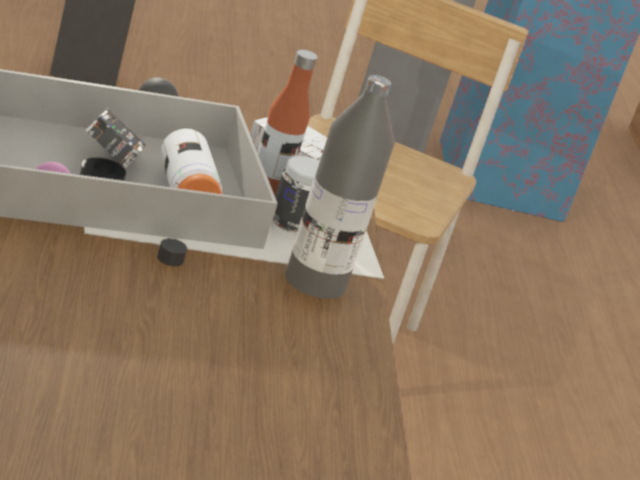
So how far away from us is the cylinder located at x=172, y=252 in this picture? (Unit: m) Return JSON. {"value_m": 2.10}
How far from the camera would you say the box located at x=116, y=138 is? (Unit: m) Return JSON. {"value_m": 2.25}
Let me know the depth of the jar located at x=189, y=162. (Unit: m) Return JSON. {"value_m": 2.23}
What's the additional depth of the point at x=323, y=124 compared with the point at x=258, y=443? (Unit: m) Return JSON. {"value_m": 2.05}
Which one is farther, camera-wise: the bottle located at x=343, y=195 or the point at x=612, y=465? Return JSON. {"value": "point at x=612, y=465"}
